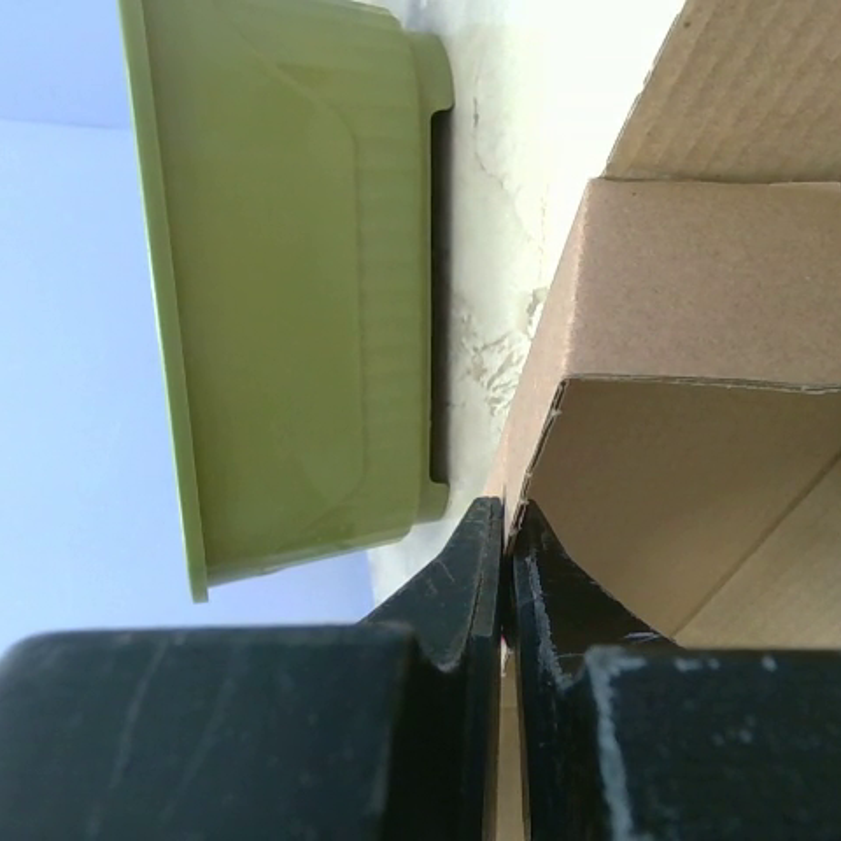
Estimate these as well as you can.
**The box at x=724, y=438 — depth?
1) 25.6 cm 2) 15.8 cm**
2

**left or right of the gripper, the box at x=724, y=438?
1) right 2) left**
1

